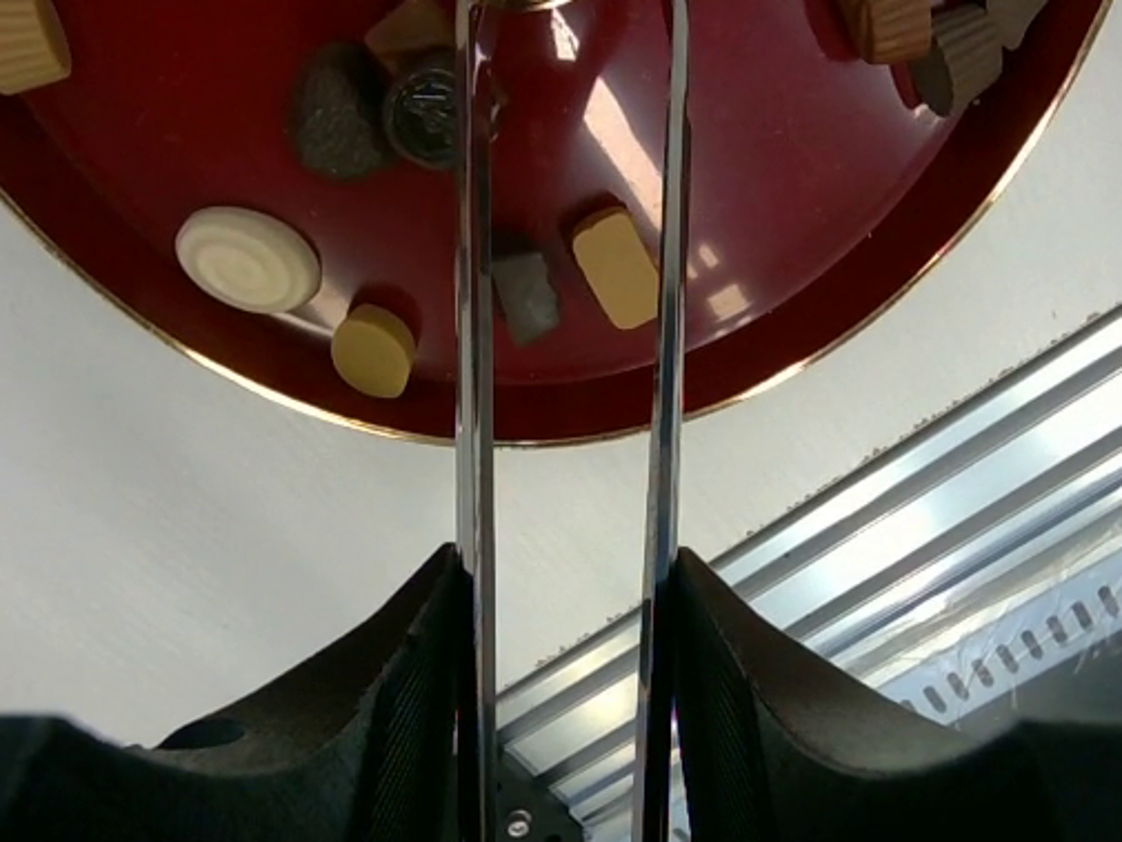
**To reach the white disc, does the red plate at (832, 187) need to go left or right, judging by the image?**
Left.

**Quick check: is the white disc less than 60 millimetres wide?**
Yep.

